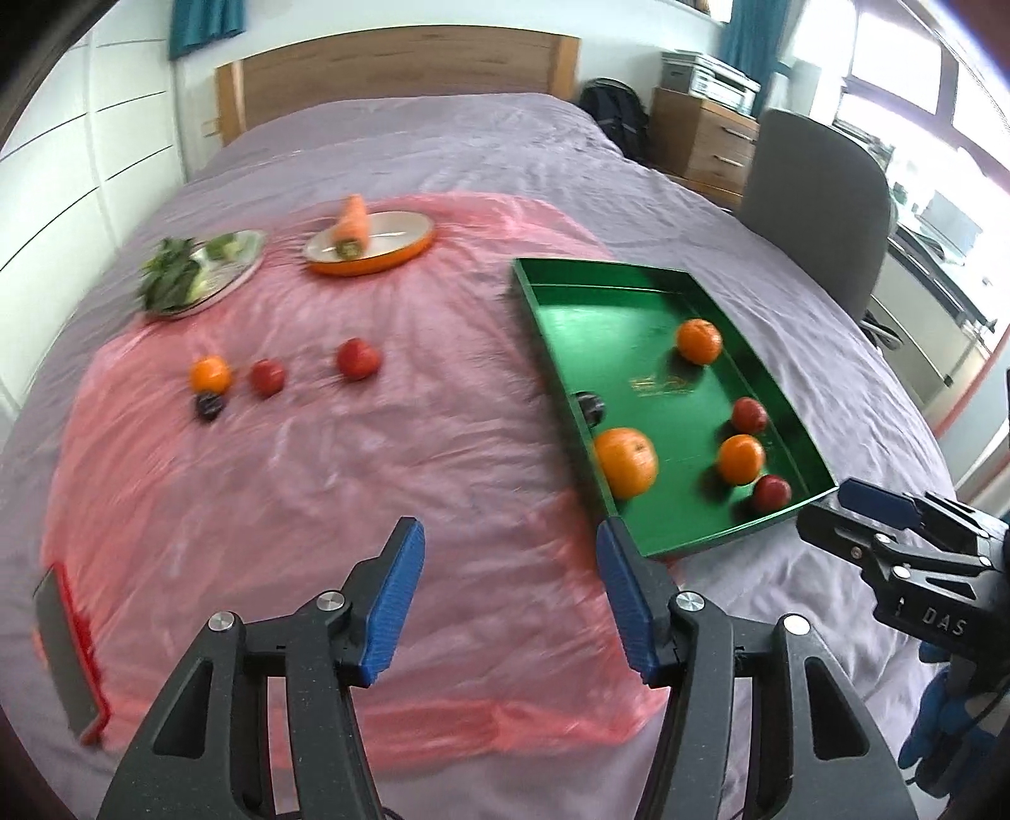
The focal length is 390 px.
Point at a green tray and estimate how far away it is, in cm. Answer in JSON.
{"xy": [605, 320], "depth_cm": 35.7}
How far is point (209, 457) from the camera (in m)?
0.226
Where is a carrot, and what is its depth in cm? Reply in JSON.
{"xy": [352, 231], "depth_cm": 38.0}
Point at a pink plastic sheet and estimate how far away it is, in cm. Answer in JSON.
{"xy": [534, 667], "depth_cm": 17.2}
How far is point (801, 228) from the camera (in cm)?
54.3
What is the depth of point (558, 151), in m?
0.869
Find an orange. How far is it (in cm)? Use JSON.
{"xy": [625, 453], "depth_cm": 21.9}
